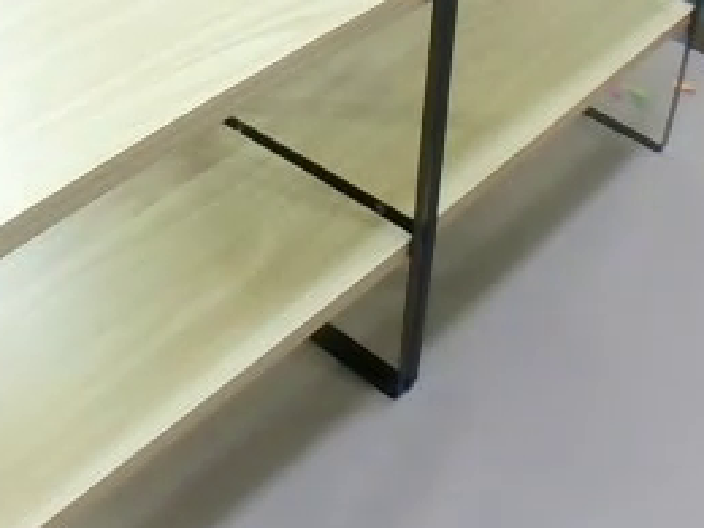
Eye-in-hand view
I need the actual distance from point (486,431) to point (342,345), not the on-screen one. In millimetres, please.
Answer: A string stretched from point (486,431) to point (342,345) would measure 129 millimetres.
Would you say point (513,253) is behind point (689,426), depth-wise, from the camera's view? Yes or no?
Answer: yes
Estimate depth: point (659,163). In millimetres, please.
Answer: From the viewpoint of this photo, point (659,163) is 931 millimetres away.
Camera distance of point (123,39) (millimetres)?
Answer: From the viewpoint of this photo, point (123,39) is 431 millimetres away.
